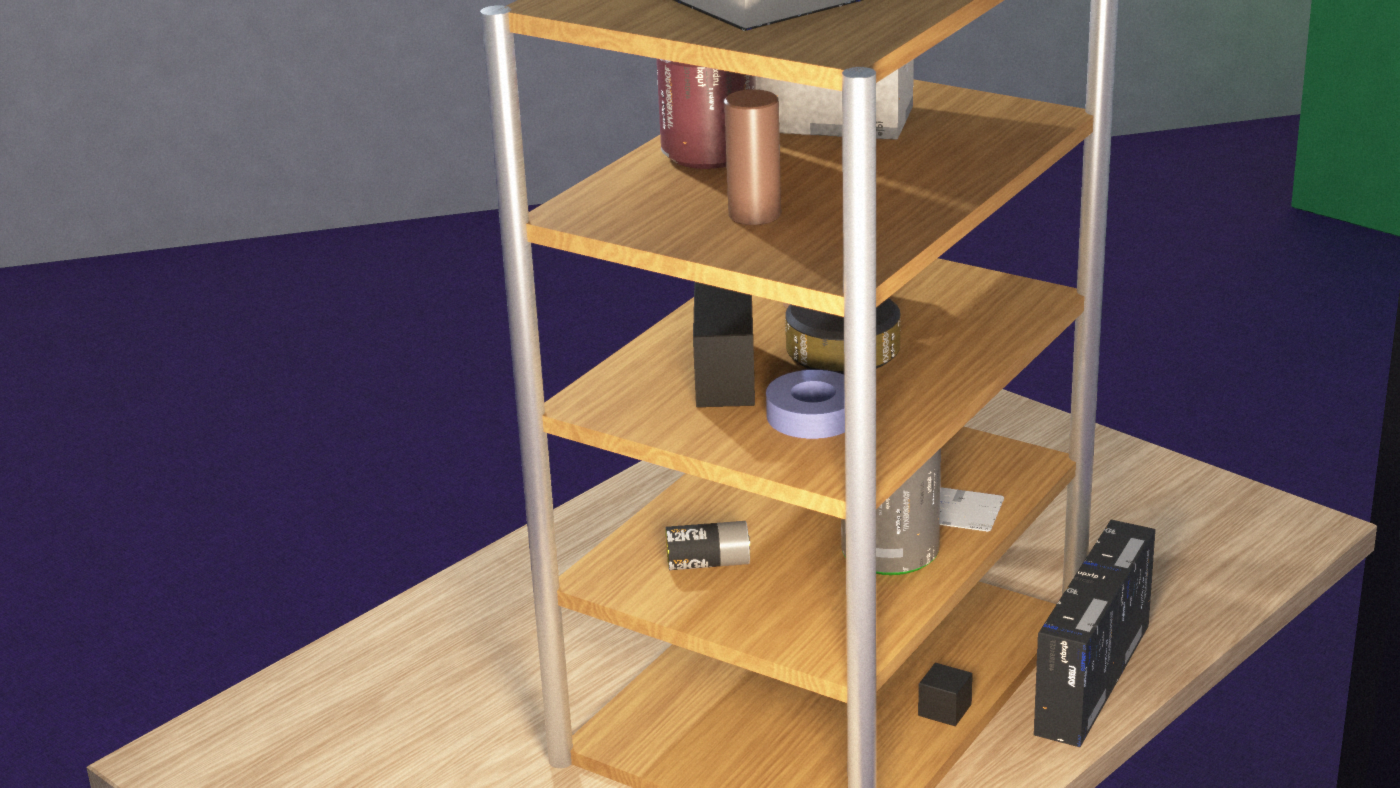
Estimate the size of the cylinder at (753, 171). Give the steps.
Actual size ≈ 9.0 cm
Edge pixels: (751, 89), (755, 224)
Size in pixels = √((755 - 751)² + (224 - 89)²) = 135 px
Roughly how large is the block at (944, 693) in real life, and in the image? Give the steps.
Actual size ≈ 4.3 cm
Edge pixels: (937, 720), (952, 667)
Size in pixels = √((952 - 937)² + (720 - 667)²) = 55 px
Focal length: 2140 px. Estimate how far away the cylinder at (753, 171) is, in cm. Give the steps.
Distance = focal length × actual size / size in pixels = 2140 × 9.0 / 135 = 142.7 cm
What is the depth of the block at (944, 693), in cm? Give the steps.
Distance = focal length × actual size / size in pixels = 2140 × 4.3 / 55 = 167.3 cm
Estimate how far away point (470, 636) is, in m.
1.833
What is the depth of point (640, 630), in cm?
156.5
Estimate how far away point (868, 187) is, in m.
1.283
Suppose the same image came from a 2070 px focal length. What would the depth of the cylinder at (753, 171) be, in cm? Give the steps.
Distance = focal length × actual size / size in pixels = 2070 × 9.0 / 135 = 138.0 cm
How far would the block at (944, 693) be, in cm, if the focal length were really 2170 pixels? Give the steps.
Distance = focal length × actual size / size in pixels = 2170 × 4.3 / 55 = 169.7 cm
